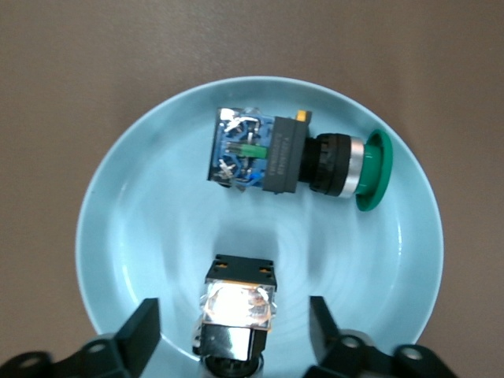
how to center the jaws on the green-capped blue switch at (291,157)? left or right, up or down, how much
=> 2.6 centimeters to the right and 8.0 centimeters up, roughly.
how about the spot at (238,276), up or down from the gripper axis in the gripper cam?
=> Shift up.
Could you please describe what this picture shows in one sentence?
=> Two electrical switch-like parts, one with a round green cap and one with a clear housing and black ends, are on a light blue plate on a brown surface, with black gripper fingers at the bottom of the view.
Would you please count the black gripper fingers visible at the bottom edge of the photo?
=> There are two black gripper fingers visible.
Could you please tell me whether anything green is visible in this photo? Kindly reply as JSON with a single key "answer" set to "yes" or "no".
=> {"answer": "yes"}
